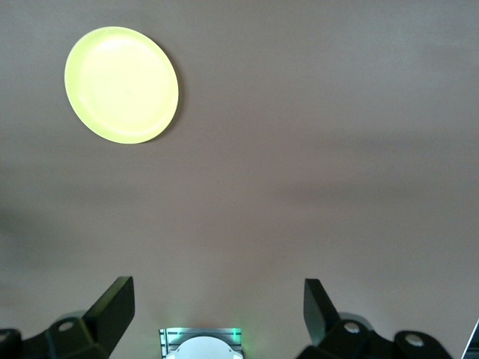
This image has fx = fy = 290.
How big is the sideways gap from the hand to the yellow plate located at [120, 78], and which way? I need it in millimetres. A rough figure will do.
left by 187
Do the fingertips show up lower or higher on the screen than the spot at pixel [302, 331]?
higher
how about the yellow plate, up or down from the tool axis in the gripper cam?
up
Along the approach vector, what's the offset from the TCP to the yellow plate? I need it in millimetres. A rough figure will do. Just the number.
344
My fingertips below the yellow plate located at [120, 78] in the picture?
yes
